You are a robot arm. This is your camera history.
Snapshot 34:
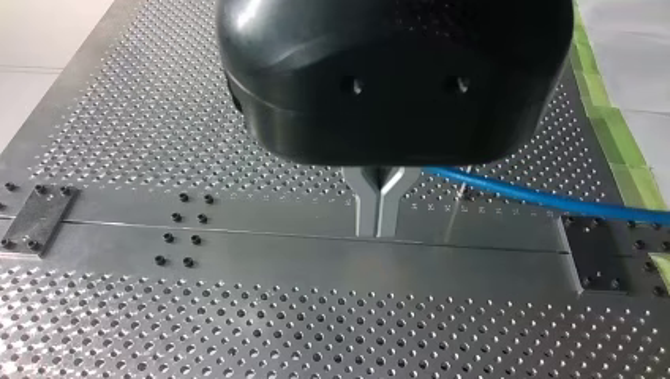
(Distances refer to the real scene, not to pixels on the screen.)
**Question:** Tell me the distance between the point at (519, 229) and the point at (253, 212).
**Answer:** 310 millimetres

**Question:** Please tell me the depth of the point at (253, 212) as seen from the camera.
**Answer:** 566 millimetres

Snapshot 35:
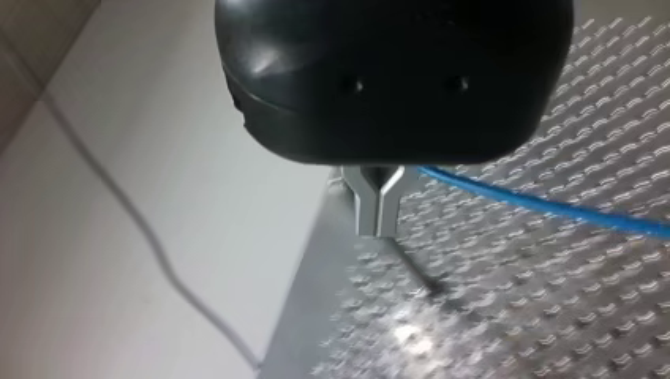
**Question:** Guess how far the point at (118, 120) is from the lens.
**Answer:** 605 millimetres

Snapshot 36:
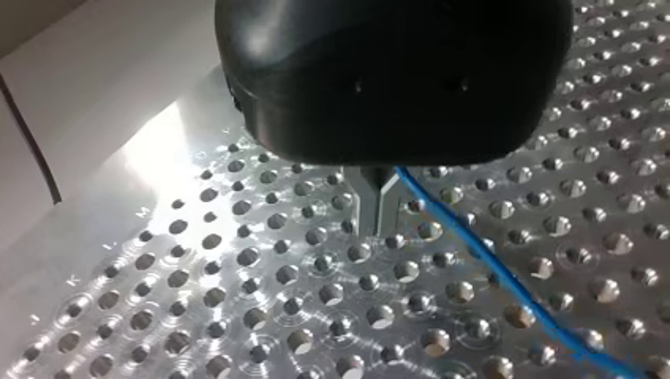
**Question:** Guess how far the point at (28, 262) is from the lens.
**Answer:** 213 millimetres

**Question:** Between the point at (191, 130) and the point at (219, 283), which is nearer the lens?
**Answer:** the point at (219, 283)

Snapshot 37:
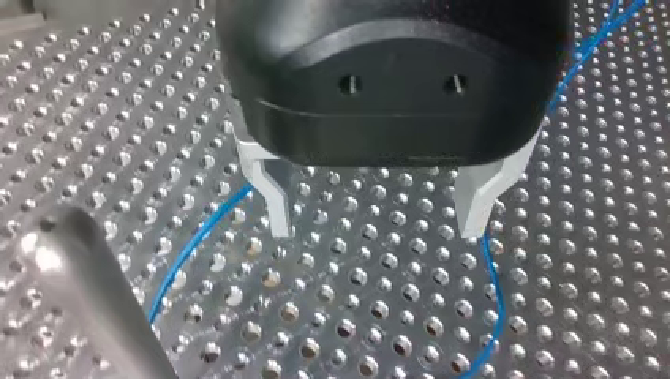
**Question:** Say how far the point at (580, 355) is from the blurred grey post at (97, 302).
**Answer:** 235 millimetres

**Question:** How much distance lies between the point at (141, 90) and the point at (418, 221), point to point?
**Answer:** 186 millimetres

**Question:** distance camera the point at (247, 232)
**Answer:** 254 millimetres

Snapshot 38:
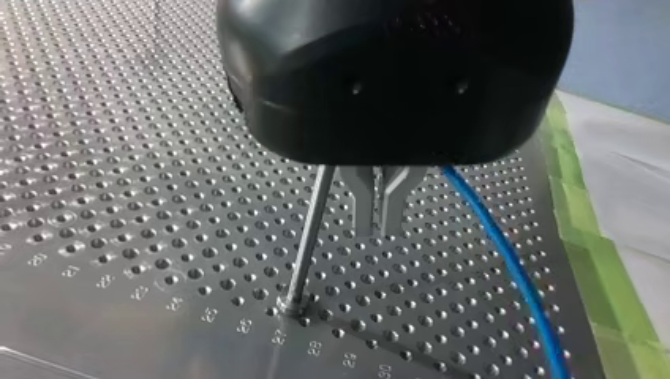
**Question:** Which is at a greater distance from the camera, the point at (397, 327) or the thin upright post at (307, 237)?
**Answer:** the point at (397, 327)

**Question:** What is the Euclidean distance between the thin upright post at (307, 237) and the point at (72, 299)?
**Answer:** 126 millimetres

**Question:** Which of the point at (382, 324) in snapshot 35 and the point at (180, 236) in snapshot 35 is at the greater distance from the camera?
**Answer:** the point at (180, 236) in snapshot 35

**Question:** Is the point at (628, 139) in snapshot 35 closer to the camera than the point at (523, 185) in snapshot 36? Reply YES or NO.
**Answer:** NO

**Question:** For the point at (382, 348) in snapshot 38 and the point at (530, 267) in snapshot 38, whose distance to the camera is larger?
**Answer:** the point at (530, 267) in snapshot 38

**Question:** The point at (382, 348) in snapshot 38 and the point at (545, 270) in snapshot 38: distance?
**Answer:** 170 millimetres

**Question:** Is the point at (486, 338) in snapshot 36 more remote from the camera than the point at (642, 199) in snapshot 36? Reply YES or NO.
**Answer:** NO

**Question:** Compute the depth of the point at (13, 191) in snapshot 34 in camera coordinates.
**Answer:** 578 millimetres

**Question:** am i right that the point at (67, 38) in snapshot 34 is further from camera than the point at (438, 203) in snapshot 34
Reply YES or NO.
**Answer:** YES

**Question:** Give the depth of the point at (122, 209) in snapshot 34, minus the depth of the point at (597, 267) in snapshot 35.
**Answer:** 256 millimetres

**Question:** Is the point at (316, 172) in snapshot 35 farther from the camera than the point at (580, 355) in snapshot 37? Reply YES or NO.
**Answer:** YES

